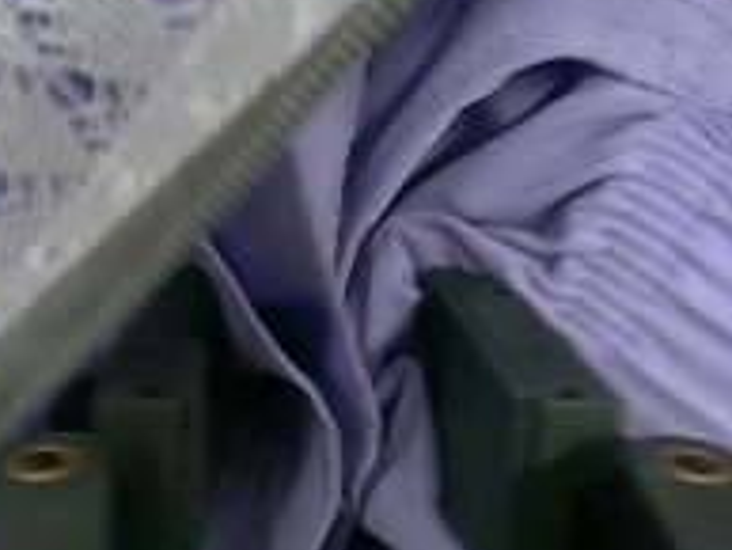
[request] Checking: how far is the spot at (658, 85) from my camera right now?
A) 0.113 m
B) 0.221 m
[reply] A
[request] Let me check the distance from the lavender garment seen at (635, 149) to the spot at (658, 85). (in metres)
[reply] 0.009 m.
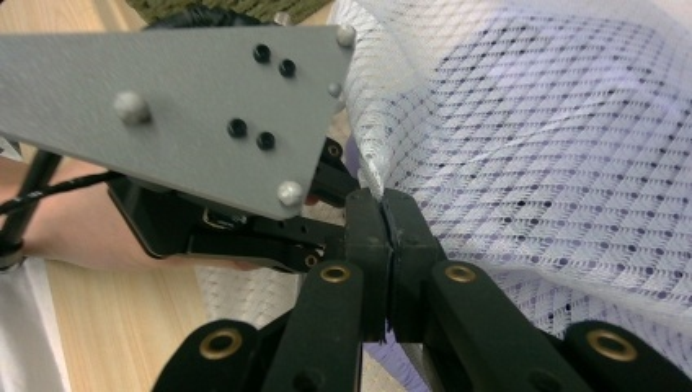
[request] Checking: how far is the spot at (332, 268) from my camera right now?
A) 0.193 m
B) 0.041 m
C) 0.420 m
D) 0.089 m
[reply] D
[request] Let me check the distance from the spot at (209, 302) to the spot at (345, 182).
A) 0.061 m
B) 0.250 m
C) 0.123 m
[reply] C
